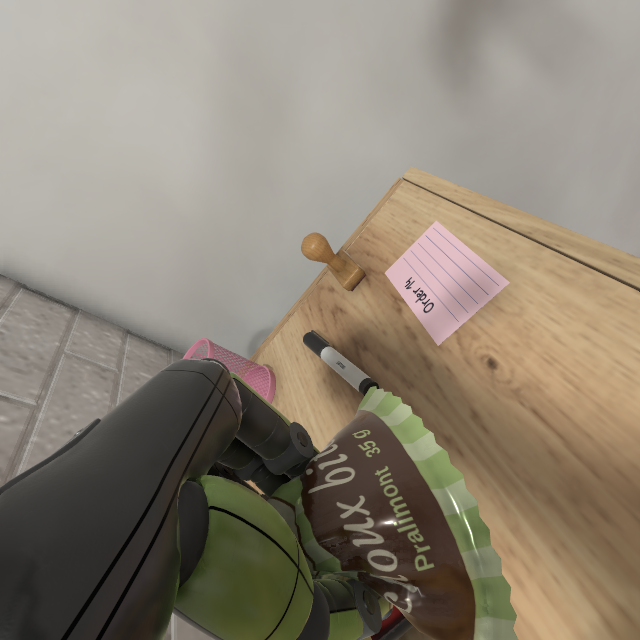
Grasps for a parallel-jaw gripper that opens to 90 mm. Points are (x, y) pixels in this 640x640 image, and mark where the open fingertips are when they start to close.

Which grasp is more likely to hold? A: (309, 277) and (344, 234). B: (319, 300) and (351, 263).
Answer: A

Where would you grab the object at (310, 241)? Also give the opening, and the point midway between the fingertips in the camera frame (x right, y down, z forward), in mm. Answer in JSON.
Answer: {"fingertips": [[310, 271], [338, 235]], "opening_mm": 53, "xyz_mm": [5, -77, 460]}

